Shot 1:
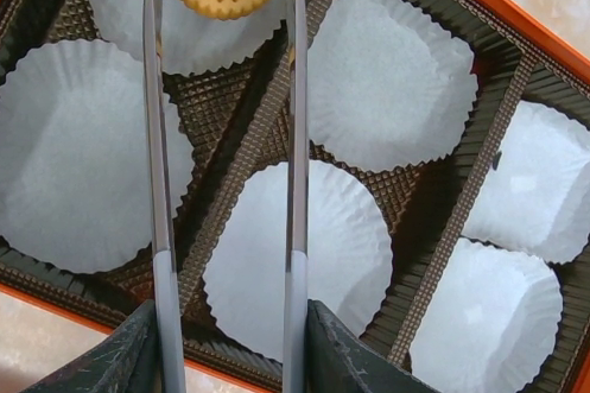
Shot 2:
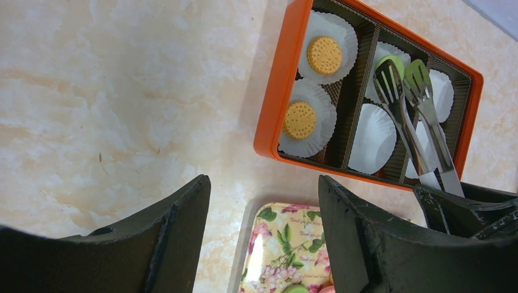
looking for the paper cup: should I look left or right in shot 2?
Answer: right
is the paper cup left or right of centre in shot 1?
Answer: left
